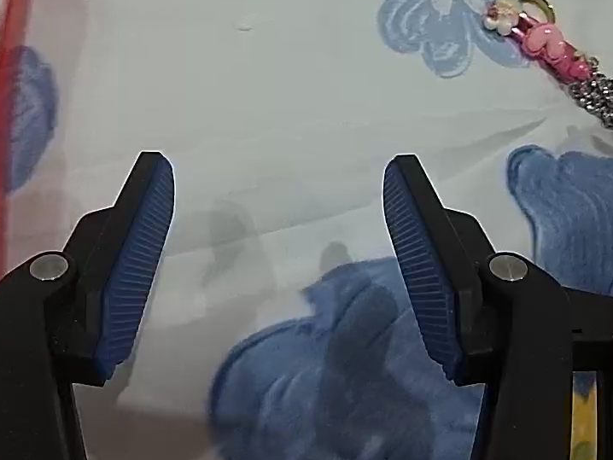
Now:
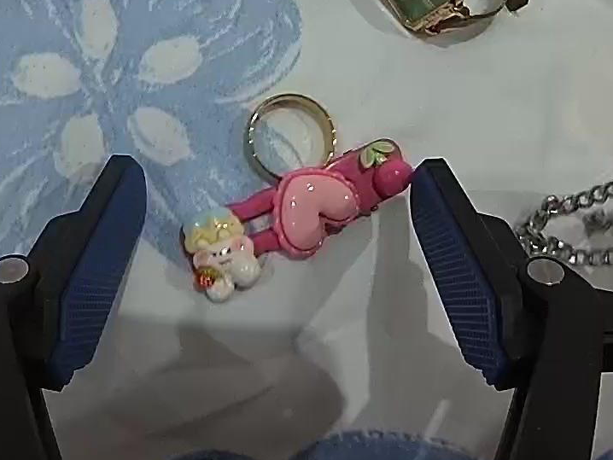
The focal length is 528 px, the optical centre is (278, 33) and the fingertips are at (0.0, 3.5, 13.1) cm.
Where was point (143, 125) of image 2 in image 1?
out of view
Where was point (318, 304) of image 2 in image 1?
[560, 89]
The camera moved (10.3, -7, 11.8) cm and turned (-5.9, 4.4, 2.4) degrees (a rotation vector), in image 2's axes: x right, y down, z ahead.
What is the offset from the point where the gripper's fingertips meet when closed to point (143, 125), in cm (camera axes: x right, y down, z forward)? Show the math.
Same point in image 1: out of view, so can't triangulate
Depth ≈ 12.4 cm
Right of the camera = (x - centre x) × depth / focal length = (143 - 278) × 12.4 / 528 = -3.2 cm
Down from the camera = (y - centre y) × depth / focal length = (125 - 33) × 12.4 / 528 = 2.2 cm
From the fingertips = (right, down, depth) - fingertips = (-3.2, 2.2, 12.4) - (0.0, 3.5, 13.1) = (-3.2, -1.3, -0.7) cm
Would the fingertips close on that exact spot? maybe
